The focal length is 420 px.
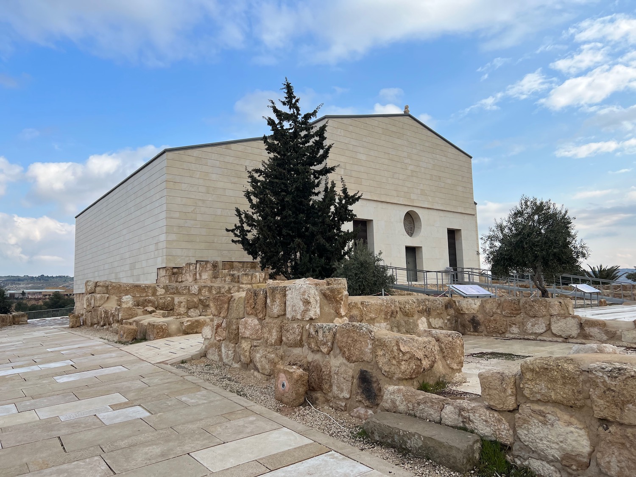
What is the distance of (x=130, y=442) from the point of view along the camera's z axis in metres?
3.40

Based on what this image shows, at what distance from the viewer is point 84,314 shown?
14.8 meters

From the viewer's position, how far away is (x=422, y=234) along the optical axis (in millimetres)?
28594

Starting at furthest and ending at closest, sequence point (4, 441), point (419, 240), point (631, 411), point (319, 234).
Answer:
point (419, 240) > point (319, 234) > point (4, 441) > point (631, 411)

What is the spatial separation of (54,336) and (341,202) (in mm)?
11503

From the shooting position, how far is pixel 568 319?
6.32 meters

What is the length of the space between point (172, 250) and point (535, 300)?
61.3 ft

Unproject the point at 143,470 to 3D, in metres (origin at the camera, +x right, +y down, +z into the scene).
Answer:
(-1.22, 1.61, 2.89)

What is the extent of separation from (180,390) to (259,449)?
2258mm

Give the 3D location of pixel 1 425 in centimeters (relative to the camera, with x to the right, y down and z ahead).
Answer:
(-307, 182, 403)

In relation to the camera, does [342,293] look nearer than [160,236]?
Yes

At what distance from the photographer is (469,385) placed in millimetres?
3875

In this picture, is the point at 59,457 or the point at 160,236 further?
the point at 160,236

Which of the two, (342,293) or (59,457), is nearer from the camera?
(59,457)

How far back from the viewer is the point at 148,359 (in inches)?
287

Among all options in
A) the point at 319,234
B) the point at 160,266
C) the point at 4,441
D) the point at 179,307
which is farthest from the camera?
the point at 160,266

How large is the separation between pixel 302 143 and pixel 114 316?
11.2m

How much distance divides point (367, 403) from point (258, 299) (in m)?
2.38

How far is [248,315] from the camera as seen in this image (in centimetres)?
591

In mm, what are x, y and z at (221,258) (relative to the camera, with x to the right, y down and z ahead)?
(-5439, 1148, 23422)

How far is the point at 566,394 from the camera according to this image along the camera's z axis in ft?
8.18

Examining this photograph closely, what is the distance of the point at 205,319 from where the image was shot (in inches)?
417

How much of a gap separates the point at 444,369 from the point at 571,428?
5.51ft
